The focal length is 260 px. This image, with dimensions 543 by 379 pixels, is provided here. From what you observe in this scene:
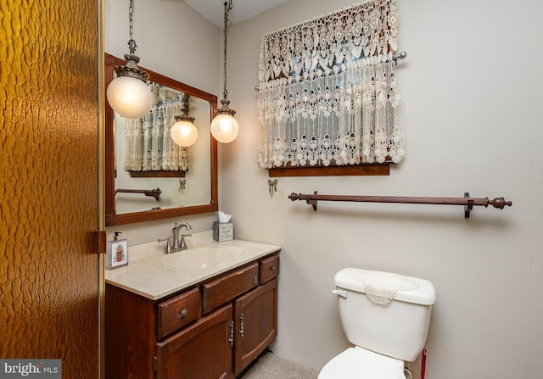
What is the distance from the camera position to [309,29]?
66.7 inches

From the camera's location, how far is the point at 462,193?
4.38ft

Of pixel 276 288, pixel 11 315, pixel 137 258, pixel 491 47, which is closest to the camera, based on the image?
pixel 11 315

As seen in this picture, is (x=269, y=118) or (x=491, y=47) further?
(x=269, y=118)

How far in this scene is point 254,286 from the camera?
1622 mm

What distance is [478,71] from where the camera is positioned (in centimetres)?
129

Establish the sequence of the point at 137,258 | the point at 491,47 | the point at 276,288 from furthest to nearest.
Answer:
1. the point at 276,288
2. the point at 137,258
3. the point at 491,47

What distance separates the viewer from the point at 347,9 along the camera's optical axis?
1.56m

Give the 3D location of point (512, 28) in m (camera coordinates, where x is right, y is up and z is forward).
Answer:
(1.14, 0.76, 1.22)

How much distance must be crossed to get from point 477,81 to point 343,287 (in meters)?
1.24

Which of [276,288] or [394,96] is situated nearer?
[394,96]

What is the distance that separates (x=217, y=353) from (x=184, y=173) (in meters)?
1.16

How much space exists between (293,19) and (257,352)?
224 centimetres

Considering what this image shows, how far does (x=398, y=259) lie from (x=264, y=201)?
3.14 feet

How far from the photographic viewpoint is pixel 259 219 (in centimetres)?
197

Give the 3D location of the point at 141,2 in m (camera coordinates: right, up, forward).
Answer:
(-0.79, 1.13, 1.58)

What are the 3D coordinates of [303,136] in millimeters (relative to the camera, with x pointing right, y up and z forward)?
(209, 346, 1706)

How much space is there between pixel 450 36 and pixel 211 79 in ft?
5.20

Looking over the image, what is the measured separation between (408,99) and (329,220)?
840 millimetres

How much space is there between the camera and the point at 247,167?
79.4 inches

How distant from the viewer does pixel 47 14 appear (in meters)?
0.56

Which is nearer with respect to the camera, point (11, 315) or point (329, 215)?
point (11, 315)

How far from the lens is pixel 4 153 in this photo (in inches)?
18.3
